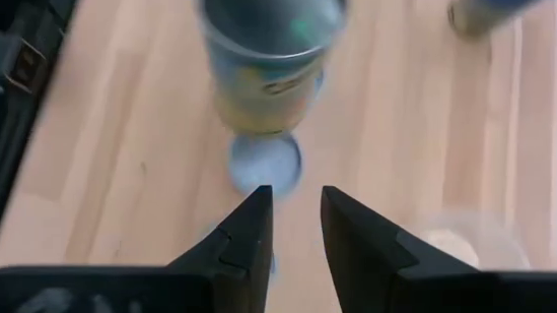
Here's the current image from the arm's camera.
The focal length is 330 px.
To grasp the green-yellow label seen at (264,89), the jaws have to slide left.
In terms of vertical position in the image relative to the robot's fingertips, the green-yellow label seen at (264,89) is further up.
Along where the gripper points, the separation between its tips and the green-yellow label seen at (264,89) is 0.053 meters.
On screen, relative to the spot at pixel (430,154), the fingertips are lower.
